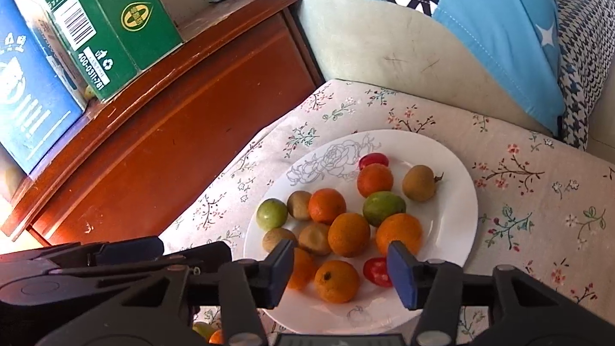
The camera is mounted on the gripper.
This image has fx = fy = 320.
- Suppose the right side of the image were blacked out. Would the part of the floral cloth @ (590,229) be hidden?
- yes
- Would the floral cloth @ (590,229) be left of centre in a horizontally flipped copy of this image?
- yes
